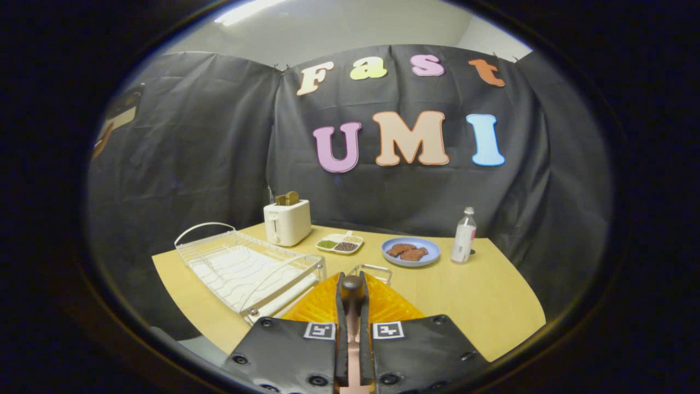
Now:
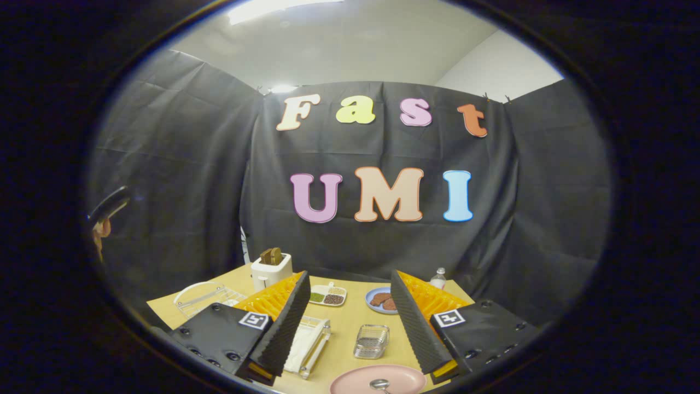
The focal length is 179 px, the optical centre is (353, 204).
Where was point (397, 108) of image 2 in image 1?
[408, 62]
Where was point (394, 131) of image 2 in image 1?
[408, 81]
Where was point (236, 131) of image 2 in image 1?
[259, 101]
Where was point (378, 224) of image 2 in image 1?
[401, 169]
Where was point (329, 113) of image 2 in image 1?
[343, 74]
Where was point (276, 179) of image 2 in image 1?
[300, 136]
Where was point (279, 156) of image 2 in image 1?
[301, 116]
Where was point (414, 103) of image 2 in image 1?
[424, 58]
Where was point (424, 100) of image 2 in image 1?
[433, 56]
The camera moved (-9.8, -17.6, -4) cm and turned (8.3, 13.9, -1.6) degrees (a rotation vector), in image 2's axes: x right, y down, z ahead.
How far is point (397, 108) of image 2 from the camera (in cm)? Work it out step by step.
Match in image 1: (408, 62)
Lens distortion: too large to triangulate
Estimated depth ≈ 88.1 cm
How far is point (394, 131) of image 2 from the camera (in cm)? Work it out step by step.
Match in image 1: (408, 81)
Lens distortion: too large to triangulate
Estimated depth ≈ 88.3 cm
